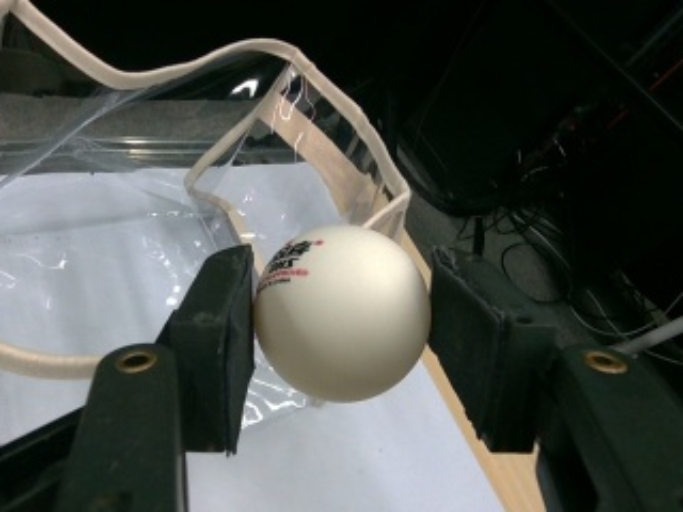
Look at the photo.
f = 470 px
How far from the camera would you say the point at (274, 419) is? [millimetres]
354 millimetres.

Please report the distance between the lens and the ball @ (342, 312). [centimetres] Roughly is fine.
8 centimetres.

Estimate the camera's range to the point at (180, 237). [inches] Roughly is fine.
16 inches.

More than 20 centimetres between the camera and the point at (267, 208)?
Yes.

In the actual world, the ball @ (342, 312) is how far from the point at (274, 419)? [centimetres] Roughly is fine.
30 centimetres.

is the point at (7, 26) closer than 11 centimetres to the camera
No.

